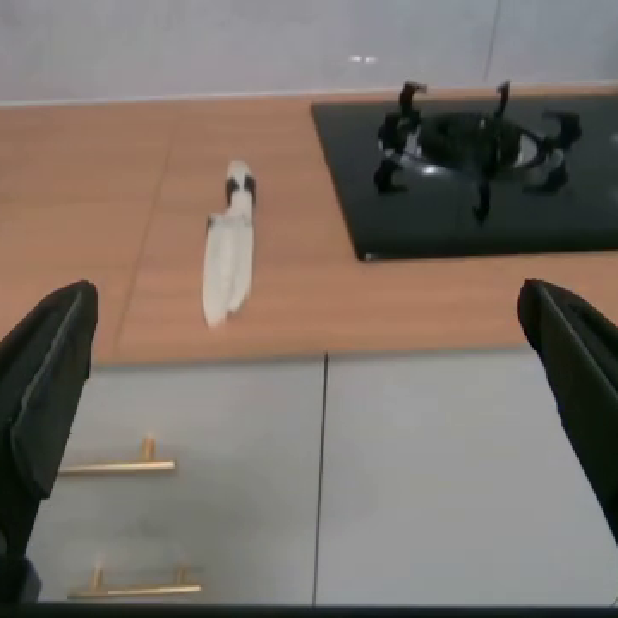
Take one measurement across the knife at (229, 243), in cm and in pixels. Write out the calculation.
Physical span ~ 4.1 cm
Edge pixels: (207, 242), (253, 245)
Apparent span = sqrt((253 - 207)**2 + (245 - 242)**2) = 46 px
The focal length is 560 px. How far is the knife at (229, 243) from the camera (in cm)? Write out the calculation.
Depth = focal length * physical span / apparent span = 560 * 4.1 / 46 = 49.9 cm
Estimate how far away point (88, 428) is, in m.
0.47
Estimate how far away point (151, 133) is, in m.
0.74
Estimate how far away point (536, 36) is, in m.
0.83
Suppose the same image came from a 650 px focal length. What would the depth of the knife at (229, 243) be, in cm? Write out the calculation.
Depth = focal length * physical span / apparent span = 650 * 4.1 / 46 = 57.9 cm
